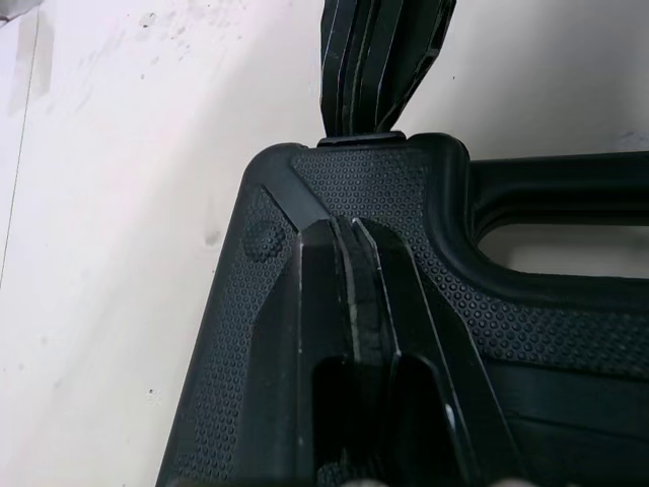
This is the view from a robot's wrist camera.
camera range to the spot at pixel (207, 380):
94 millimetres
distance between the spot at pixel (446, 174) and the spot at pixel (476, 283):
29 millimetres
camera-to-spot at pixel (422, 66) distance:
101 millimetres
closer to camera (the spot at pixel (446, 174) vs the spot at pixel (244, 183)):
the spot at pixel (446, 174)
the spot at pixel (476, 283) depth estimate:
79 millimetres
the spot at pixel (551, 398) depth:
68 millimetres
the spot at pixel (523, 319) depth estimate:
73 millimetres
